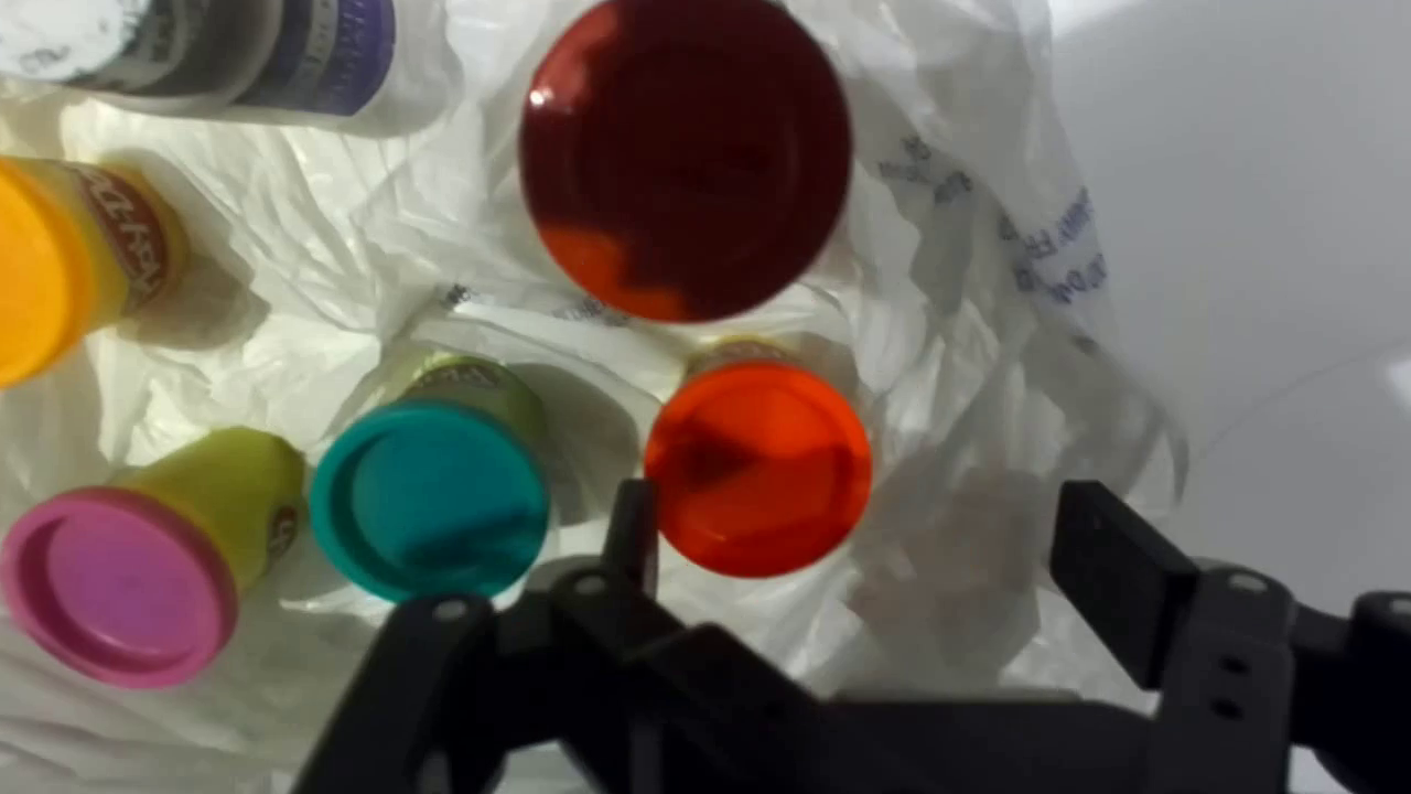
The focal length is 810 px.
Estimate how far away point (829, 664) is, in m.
0.207
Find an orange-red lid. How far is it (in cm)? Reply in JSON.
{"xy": [684, 133], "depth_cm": 10.3}
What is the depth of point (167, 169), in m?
0.201
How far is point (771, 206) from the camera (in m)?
0.106
